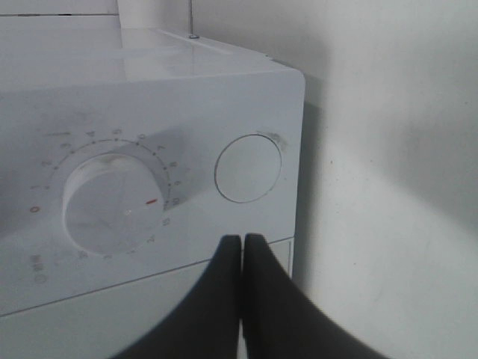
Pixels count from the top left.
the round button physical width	3.6cm
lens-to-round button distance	18.1cm
